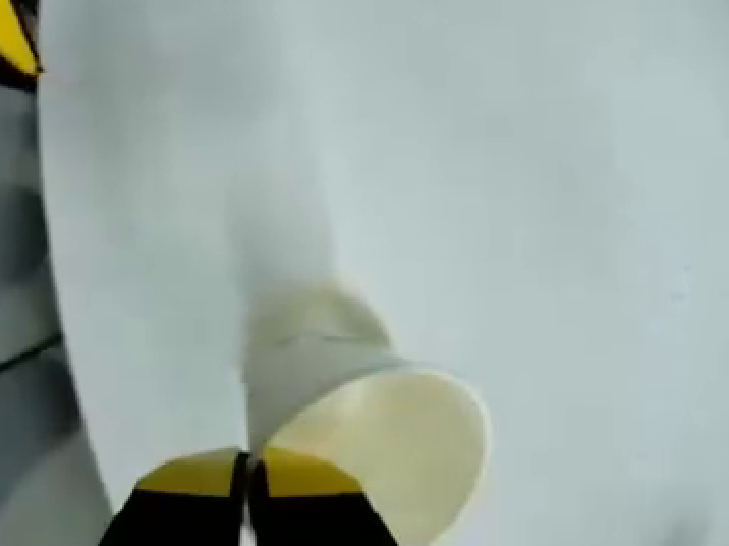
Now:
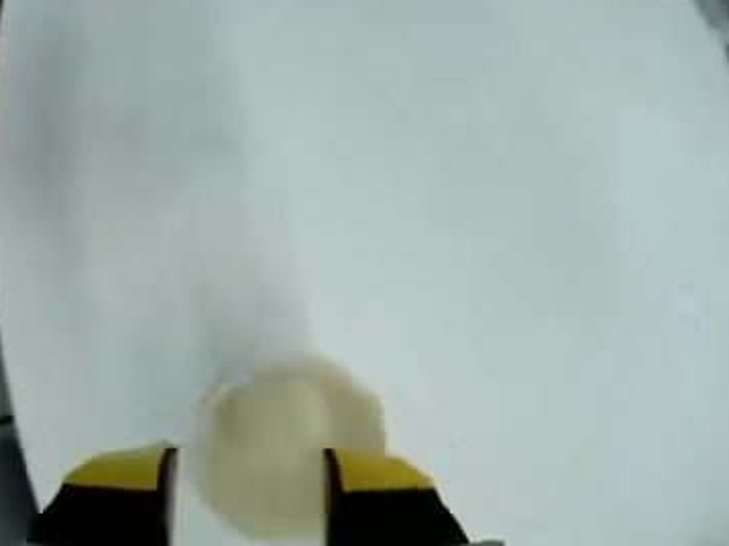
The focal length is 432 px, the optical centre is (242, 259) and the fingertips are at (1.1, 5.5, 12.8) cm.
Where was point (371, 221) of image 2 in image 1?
[398, 177]
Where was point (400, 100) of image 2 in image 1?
[429, 64]
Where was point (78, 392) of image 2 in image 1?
[126, 319]
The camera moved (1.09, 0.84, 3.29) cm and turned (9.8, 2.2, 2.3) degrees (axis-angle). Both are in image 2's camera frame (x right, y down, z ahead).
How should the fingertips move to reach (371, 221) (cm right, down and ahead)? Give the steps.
Match in image 1: (398, 177)
Lens distortion: too large to triangulate
Depth by eye ≈ 27.0 cm
Right of the camera ≈ 8.3 cm
Down from the camera ≈ -2.5 cm
Offset = (right, down, depth) − fingertips = (8.3, -2.5, 27.0) − (1.1, 5.5, 12.8) = (7.2, -8.0, 14.2) cm
If I closed now, would that point be between the fingertips? no
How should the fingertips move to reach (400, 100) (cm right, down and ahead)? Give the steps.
Match in image 1: (429, 64)
Lens distortion: too large to triangulate
Depth by eye ≈ 28.6 cm
Right of the camera ≈ 11.5 cm
Down from the camera ≈ -11.6 cm
Offset = (right, down, depth) − fingertips = (11.5, -11.6, 28.6) − (1.1, 5.5, 12.8) = (10.4, -17.1, 15.8) cm
If I closed now, would that point be between the fingertips? no
